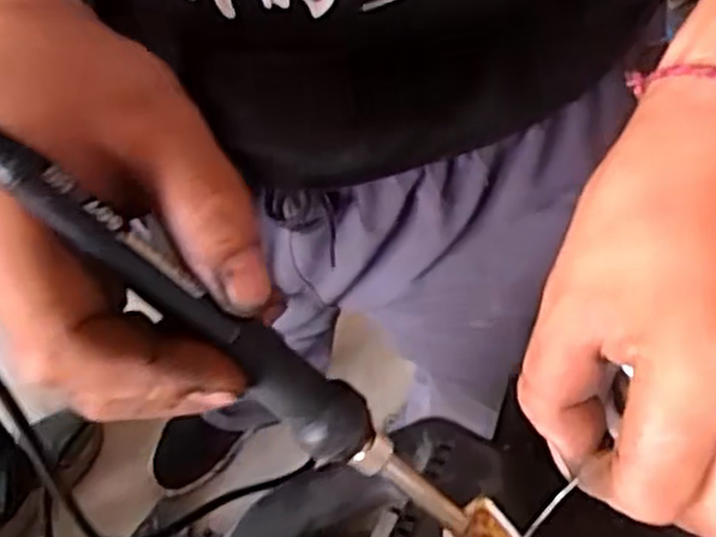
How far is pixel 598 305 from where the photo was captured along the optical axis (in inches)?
9.45

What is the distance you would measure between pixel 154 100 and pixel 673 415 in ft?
0.524

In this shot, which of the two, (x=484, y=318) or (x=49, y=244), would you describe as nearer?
(x=49, y=244)

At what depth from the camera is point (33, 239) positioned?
0.707ft

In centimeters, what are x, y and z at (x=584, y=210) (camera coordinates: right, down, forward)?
(6.7, -1.7, 25.5)

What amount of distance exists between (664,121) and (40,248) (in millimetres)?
166

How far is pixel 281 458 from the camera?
128.7 cm

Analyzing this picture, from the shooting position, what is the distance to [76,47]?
26.1 cm

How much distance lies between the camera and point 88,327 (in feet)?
0.701

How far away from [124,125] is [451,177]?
0.229 metres

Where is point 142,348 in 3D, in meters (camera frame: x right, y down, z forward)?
(-0.053, 0.020, 0.218)

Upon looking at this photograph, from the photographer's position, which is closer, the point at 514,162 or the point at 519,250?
the point at 514,162

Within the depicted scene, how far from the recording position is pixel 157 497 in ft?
4.173

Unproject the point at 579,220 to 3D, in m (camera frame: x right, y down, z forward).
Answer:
(0.066, -0.014, 0.255)

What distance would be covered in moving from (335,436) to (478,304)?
308 mm

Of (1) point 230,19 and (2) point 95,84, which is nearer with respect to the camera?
(2) point 95,84

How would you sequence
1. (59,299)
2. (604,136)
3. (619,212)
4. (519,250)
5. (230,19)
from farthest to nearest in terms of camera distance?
(519,250), (604,136), (230,19), (619,212), (59,299)

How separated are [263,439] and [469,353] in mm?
762

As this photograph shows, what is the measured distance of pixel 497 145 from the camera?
0.421 m

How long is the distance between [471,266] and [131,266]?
11.97 inches

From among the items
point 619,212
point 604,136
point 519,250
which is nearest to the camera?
point 619,212

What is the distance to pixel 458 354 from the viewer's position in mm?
599

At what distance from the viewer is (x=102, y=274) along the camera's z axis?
221mm
